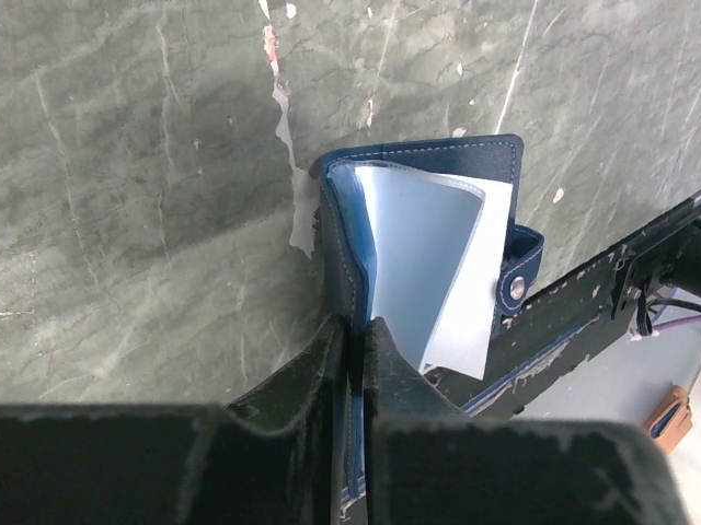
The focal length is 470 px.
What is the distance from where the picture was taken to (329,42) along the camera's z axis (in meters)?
0.164

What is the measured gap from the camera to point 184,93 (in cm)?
14.7

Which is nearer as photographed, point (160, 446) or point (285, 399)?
point (160, 446)

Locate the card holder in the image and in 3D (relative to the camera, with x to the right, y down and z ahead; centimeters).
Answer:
(431, 252), at (2.8, -0.4, 16.0)

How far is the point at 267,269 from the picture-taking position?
0.192 m

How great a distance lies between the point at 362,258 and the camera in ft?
0.432

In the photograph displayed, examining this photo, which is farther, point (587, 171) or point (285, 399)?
point (587, 171)

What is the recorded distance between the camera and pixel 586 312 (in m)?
0.386

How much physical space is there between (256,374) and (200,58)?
0.131 meters

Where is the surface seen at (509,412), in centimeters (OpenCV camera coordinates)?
(13.0, 12.2, 37.4)

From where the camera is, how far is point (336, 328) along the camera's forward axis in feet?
0.415

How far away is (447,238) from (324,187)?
0.046 metres

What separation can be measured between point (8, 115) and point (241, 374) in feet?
0.416

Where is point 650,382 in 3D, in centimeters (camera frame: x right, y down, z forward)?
(41.3, 16.5, 62.2)

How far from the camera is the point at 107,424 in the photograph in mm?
35

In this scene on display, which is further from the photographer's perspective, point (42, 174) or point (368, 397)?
point (42, 174)

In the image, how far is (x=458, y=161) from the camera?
0.183 m

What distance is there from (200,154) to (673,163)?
37.2 cm
